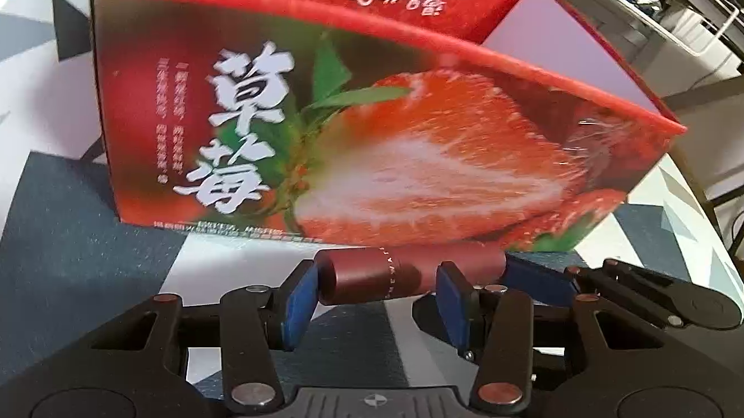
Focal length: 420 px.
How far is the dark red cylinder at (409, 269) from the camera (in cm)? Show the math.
Actual size ≈ 2.0 cm
Opposite edges: (408, 246), (411, 296)
Apparent size = √((411 − 408)² + (296 − 246)²) = 50 px
Depth = focal length × actual size / apparent size = 420 × 2.0 / 50 = 16.8 cm
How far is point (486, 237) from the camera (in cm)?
24.5
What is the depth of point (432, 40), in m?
0.141
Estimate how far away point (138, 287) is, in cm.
16.7
